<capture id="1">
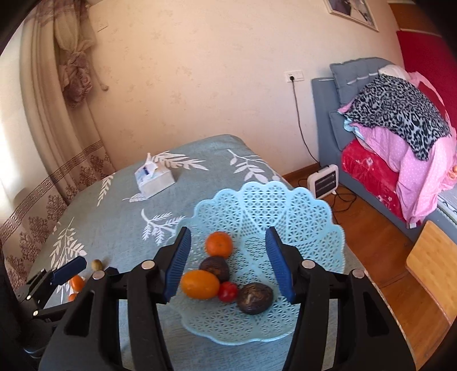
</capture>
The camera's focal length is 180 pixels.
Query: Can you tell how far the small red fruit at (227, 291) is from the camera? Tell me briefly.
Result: Close to 6.8 inches.
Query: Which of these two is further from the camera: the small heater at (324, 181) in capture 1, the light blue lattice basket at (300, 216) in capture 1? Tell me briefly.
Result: Probably the small heater.
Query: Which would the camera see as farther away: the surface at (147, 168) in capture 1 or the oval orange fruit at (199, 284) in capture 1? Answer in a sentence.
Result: The surface at (147, 168) in capture 1 lies farther out.
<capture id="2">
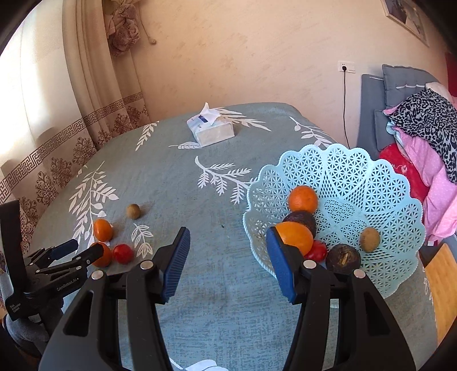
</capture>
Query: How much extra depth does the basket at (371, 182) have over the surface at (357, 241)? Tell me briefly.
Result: 1.0 inches behind.
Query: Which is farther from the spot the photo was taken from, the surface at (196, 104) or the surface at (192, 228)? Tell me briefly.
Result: the surface at (196, 104)
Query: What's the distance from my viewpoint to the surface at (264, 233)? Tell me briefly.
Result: Somewhere near 6.8 inches.
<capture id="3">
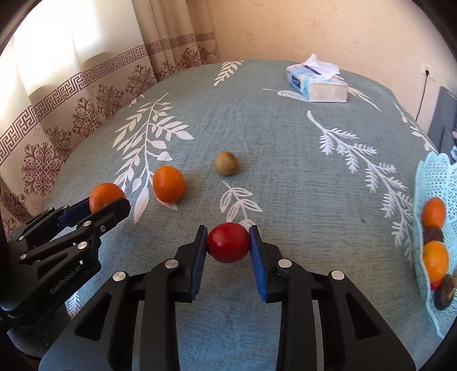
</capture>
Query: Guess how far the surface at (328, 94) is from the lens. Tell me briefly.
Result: Roughly 10.1 inches from the viewpoint.
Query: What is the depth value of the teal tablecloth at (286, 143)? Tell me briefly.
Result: Approximately 8.4 inches.
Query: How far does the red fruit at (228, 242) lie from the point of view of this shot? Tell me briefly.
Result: Estimated at 4.2 inches.
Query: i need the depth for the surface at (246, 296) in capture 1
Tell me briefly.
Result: Around 6.2 inches.
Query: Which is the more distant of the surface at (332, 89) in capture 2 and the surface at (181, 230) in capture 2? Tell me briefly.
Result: The surface at (332, 89) in capture 2, by depth.
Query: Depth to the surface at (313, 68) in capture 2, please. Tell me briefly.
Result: 36.4 inches or so.
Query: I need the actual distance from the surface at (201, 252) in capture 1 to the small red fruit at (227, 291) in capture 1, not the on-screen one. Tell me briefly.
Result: Approximately 3.1 inches.
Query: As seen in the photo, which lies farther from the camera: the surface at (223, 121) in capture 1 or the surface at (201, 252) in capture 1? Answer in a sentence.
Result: It's the surface at (223, 121) in capture 1.
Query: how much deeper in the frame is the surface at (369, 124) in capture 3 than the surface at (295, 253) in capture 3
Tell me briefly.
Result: Roughly 3.4 inches farther from the camera.
